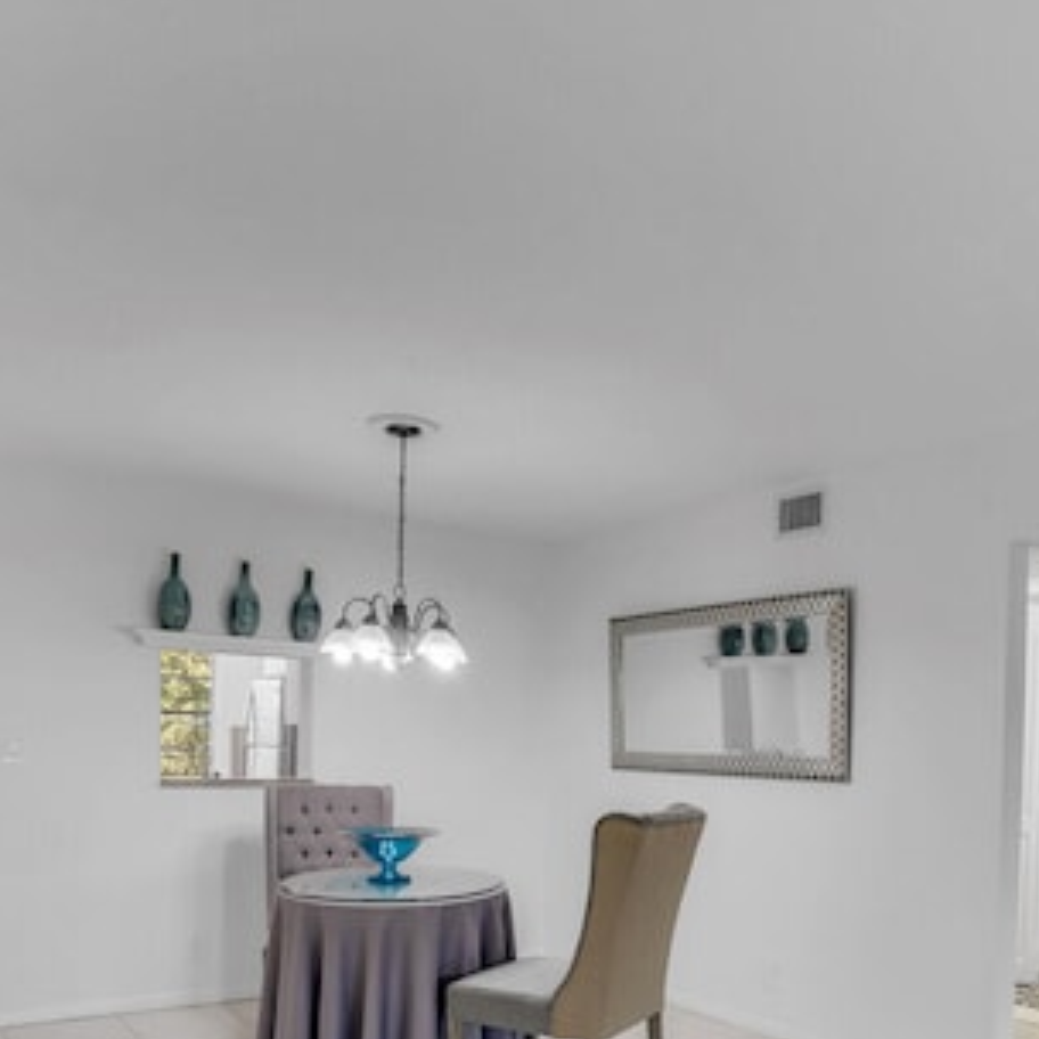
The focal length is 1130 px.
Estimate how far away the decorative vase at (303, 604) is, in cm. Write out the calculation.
Opposite edges: (306, 567), (305, 643)
True size ≈ 37.0 cm
Apparent size = sqrt((306 - 305)^2 + (643 - 567)^2) = 76 px
Depth = focal length * true size / apparent size = 1130 * 37.0 / 76 = 550.1 cm
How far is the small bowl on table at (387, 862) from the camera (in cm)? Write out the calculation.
Opposite edges: (352, 834), (433, 834)
True size ≈ 29.1 cm
Apparent size = 433 - 352 = 81 px
Depth = focal length * true size / apparent size = 1130 * 29.1 / 81 = 406.0 cm
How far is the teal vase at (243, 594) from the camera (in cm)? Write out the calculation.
Opposite edges: (247, 559), (241, 638)
True size ≈ 36.6 cm
Apparent size = sqrt((247 - 241)^2 + (638 - 559)^2) = 79 px
Depth = focal length * true size / apparent size = 1130 * 36.6 / 79 = 523.5 cm
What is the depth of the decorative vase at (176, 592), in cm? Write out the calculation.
Opposite edges: (173, 551), (173, 632)
True size ≈ 36.5 cm
Apparent size = 632 - 551 = 81 px
Depth = focal length * true size / apparent size = 1130 * 36.5 / 81 = 509.2 cm
